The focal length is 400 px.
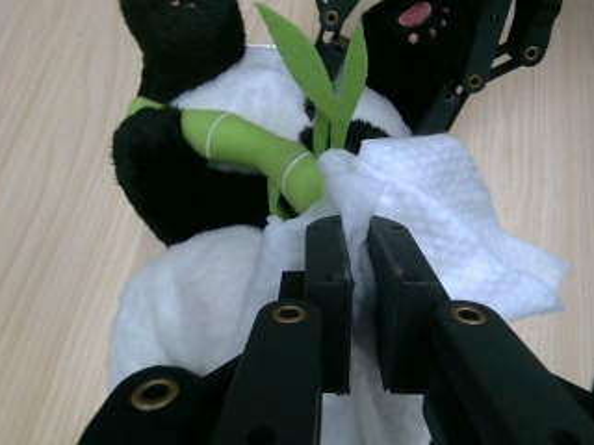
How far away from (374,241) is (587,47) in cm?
28.4

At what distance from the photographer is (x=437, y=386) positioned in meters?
0.070

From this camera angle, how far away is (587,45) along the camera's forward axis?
266mm

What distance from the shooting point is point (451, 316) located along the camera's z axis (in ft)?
0.223

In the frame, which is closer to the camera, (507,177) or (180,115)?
(180,115)

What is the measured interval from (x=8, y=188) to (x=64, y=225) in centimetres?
5.3

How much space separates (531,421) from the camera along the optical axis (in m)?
0.046

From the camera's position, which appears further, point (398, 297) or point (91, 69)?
point (91, 69)

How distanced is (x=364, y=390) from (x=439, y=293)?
30 millimetres

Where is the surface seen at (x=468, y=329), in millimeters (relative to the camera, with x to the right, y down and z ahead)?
(28, 18, 64)

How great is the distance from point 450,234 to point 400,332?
0.100ft

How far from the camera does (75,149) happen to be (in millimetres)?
283

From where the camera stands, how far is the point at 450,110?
16.4cm

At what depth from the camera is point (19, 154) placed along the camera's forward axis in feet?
0.939

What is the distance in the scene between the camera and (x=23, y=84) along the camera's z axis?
0.308 m

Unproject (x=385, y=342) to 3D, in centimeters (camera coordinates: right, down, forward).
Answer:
(1.7, 2.4, 7.8)

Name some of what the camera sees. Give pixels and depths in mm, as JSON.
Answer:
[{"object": "green bamboo stalk", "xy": [249, 151], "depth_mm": 149}]

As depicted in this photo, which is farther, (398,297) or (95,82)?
(95,82)
